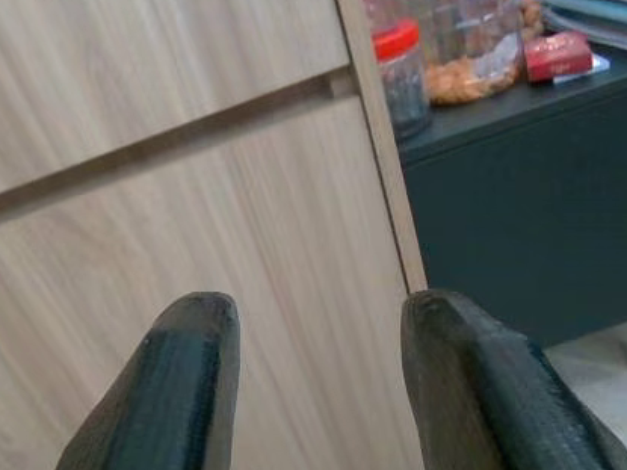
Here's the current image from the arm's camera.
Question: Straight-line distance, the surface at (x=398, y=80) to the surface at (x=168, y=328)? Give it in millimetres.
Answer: I'd say 631 mm.

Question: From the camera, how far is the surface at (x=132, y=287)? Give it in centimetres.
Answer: It's about 48.2 cm away.

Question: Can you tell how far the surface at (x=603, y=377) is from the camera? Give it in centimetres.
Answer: Roughly 104.1 cm.

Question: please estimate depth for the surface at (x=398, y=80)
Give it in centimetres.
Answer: It's roughly 67.2 cm from the lens.

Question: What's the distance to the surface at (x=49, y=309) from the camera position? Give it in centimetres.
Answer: The surface at (x=49, y=309) sits about 47.8 cm away.

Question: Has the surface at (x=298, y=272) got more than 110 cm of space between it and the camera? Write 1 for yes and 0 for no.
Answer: 0

